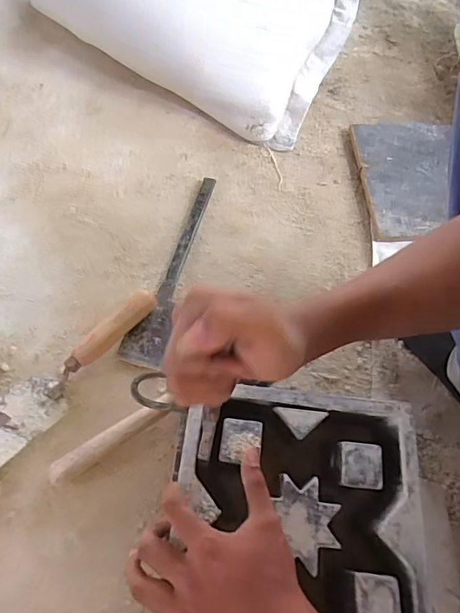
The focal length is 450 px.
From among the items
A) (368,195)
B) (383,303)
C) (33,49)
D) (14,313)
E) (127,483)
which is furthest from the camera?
(33,49)

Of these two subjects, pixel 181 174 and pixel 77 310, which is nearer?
pixel 77 310

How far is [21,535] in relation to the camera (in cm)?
55.2

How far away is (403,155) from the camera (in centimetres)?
76.5

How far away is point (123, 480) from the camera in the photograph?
1.881 feet

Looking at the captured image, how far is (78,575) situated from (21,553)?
0.224 ft

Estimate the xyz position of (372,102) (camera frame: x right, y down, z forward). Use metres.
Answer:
(0.286, -0.411, 0.833)

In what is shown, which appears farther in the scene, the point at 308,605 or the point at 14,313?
the point at 14,313

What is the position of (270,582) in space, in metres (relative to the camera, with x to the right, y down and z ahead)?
(0.033, 0.212, 0.390)

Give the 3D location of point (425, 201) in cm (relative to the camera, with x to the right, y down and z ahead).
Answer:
(33.1, -17.9, 72.3)

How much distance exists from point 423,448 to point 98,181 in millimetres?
627

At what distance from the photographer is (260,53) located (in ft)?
2.56

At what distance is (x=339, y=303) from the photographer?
32.9cm

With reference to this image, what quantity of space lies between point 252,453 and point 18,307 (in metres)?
0.40

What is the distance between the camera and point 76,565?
54.5cm

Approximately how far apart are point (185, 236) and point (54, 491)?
1.200 feet

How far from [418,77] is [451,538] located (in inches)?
32.89

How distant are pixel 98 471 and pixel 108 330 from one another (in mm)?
164

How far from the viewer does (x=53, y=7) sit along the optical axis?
0.80 meters

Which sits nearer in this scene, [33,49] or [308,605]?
[308,605]

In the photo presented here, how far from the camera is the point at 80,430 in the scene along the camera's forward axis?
0.59 m

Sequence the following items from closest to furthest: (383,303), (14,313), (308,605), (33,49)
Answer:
(383,303) < (308,605) < (14,313) < (33,49)

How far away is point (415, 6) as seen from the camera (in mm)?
986
